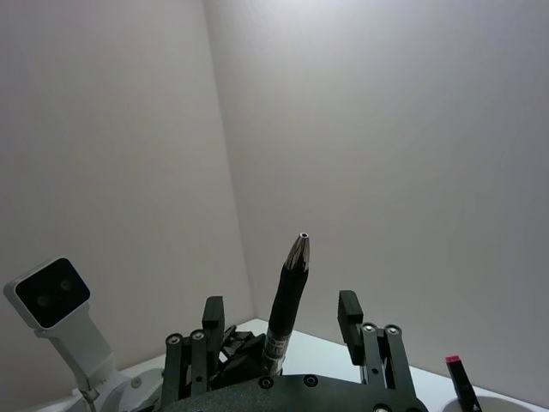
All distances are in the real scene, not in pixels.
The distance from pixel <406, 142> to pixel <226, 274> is 22.1 inches.
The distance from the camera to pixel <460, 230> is 20.1 inches.
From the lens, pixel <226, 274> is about 35.2 inches away.
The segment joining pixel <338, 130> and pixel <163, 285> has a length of 20.9 inches.
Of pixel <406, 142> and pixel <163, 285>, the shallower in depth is pixel <406, 142>.
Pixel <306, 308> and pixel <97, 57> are 28.8 inches apart.
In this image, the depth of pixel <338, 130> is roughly 25.5 inches.
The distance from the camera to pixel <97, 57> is 28.5 inches.
